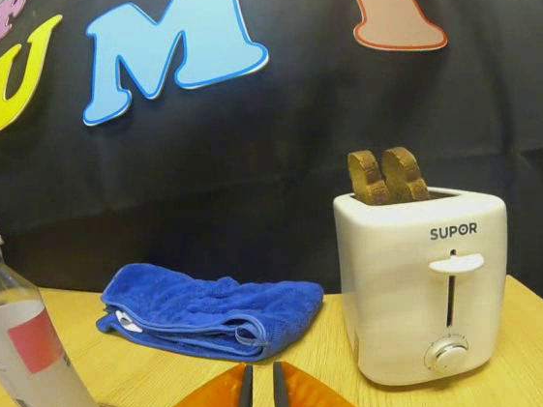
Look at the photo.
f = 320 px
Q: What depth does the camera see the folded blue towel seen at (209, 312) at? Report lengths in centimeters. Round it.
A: Roughly 35 cm from the viewpoint.
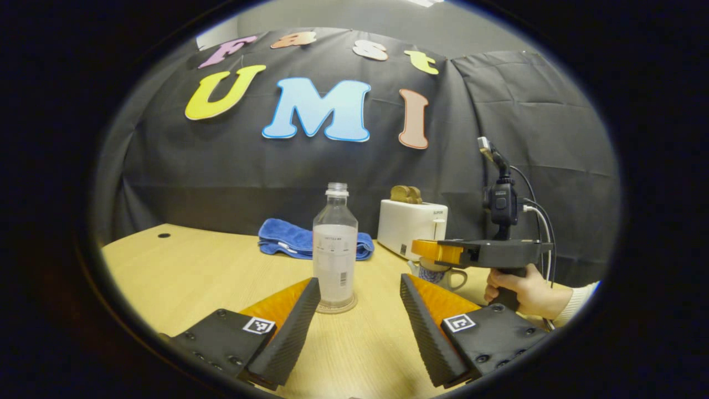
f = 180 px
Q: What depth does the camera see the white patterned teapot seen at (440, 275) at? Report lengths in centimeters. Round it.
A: Roughly 24 cm from the viewpoint.
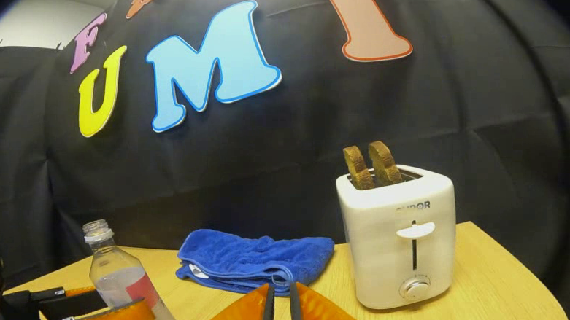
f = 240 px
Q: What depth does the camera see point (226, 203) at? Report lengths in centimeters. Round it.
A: Roughly 50 cm from the viewpoint.
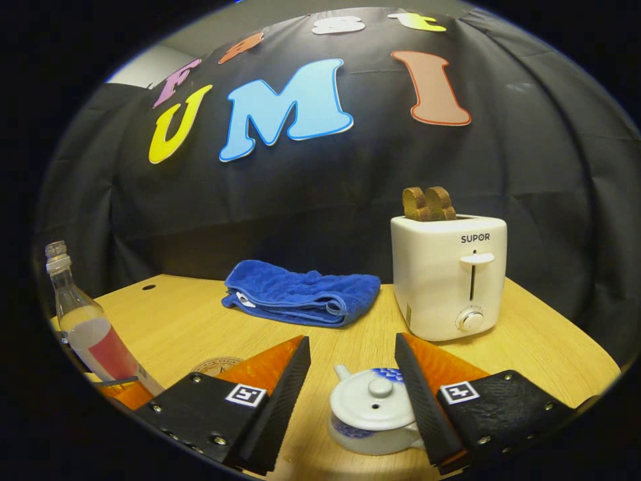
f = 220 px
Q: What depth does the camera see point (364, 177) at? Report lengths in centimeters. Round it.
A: Roughly 42 cm from the viewpoint.
